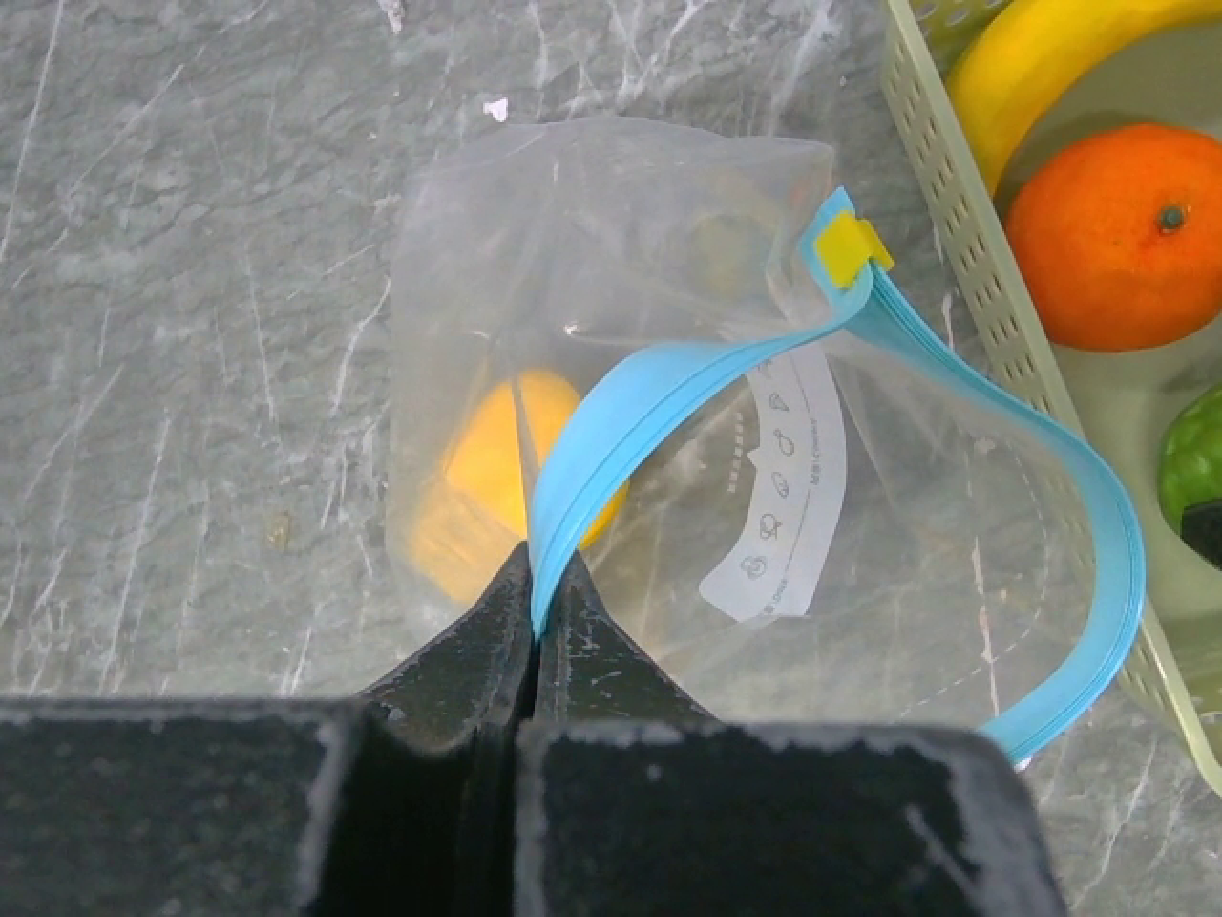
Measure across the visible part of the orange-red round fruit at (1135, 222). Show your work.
Physical span ≈ 7.2 cm
Opposite edges: (1100, 134), (1181, 336)
Apparent span = √((1181 - 1100)² + (336 - 134)²) = 218 px
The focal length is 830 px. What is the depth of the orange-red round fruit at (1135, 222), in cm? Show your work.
Depth = focal length · physical span / apparent span = 830 · 7.2 / 218 = 27.4 cm
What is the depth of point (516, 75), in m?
0.38
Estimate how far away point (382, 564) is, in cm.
39.1
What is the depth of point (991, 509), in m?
0.33
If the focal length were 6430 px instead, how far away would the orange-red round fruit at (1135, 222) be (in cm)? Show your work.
Depth = focal length · physical span / apparent span = 6430 · 7.2 / 218 = 212.4 cm
